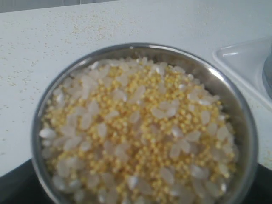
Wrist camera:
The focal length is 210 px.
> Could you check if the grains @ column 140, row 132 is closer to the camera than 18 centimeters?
yep
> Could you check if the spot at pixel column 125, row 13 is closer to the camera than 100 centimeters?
yep
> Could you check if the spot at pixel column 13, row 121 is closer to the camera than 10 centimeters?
nope
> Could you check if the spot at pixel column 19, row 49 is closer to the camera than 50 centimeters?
yep
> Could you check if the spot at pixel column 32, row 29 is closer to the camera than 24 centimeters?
nope
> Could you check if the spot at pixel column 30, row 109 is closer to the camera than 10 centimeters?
nope
